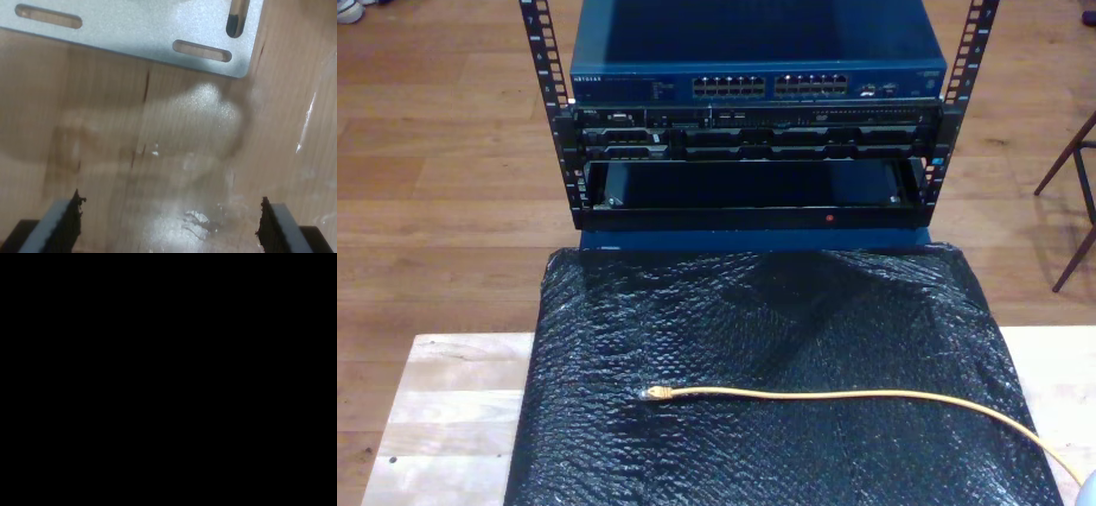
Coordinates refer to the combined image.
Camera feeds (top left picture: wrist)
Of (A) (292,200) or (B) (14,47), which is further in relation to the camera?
(A) (292,200)

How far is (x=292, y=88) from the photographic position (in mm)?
190

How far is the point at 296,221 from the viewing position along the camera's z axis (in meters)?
0.202

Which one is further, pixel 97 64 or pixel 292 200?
pixel 292 200

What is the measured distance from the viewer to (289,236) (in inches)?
3.91

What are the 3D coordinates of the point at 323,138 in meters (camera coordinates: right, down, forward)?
(0.092, 0.008, 0.196)

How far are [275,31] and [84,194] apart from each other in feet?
0.473

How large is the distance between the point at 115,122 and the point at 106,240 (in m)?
0.071

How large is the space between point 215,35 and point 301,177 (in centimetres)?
10.1

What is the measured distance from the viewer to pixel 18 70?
17.4cm

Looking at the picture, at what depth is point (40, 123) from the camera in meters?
0.179

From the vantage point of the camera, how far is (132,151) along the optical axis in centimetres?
18.6

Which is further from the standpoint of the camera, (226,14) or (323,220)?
(323,220)

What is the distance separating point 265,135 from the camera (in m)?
0.192

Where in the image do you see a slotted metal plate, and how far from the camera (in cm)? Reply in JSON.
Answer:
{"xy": [132, 27], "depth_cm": 17.5}

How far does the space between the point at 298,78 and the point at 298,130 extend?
0.031m

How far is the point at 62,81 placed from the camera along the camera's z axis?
0.580 feet

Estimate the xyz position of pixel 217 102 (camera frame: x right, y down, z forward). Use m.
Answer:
(0.026, -0.013, 0.187)
